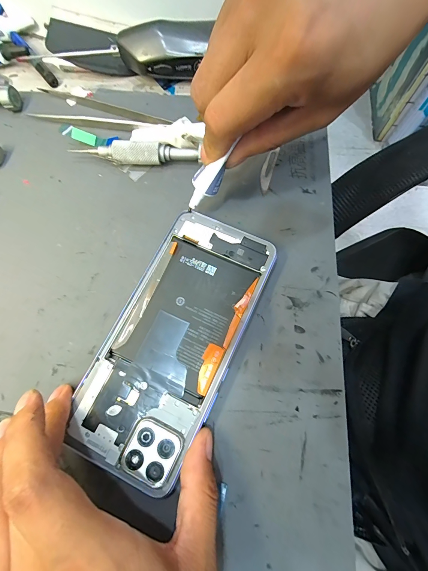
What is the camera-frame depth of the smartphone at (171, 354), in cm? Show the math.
Edge pixels: (231, 226), (111, 474)
Actual size across the view ≈ 16.8 cm
Apparent size = sqrt((231 - 111)^2 + (474 - 226)^2) = 276 px
Focal length ≈ 280 px
Distance from the camera = focal length * actual size / apparent size = 280 * 16.8 / 276 = 17.0 cm
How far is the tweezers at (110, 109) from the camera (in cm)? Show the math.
Edge pixels: (29, 113), (171, 123)
Actual size across the view ≈ 11.5 cm
Apparent size = sqrt((171 - 29)^2 + (123 - 113)^2) = 142 px
Distance from the camera = focal length * actual size / apparent size = 280 * 11.5 / 142 = 22.7 cm
